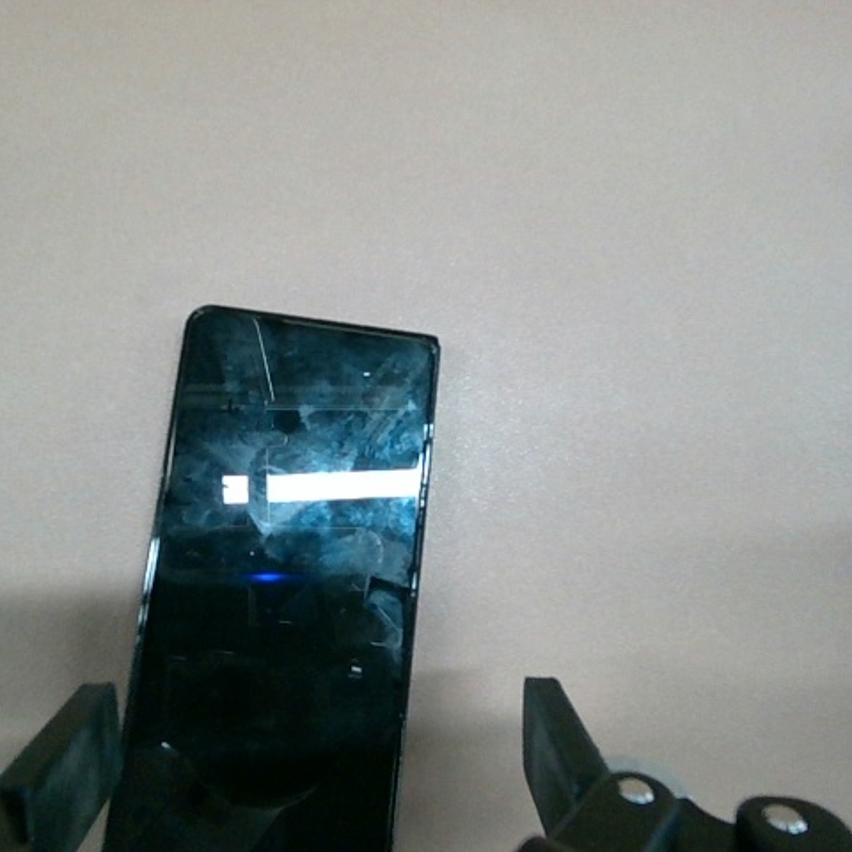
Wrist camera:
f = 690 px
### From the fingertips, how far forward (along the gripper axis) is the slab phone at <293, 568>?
12 millimeters

